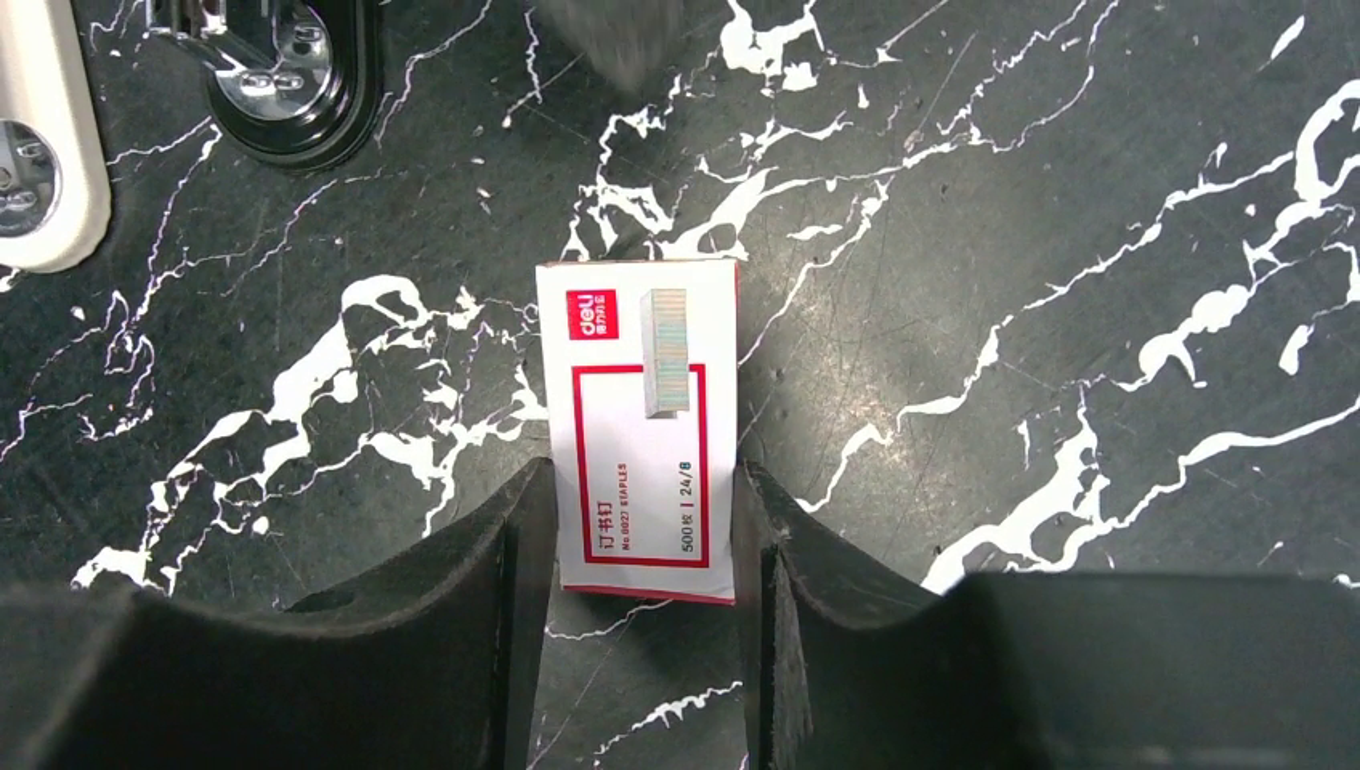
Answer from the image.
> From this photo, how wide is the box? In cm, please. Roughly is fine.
4 centimeters
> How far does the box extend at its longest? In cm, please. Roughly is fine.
7 centimeters
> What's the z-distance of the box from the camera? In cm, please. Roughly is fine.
13 centimeters
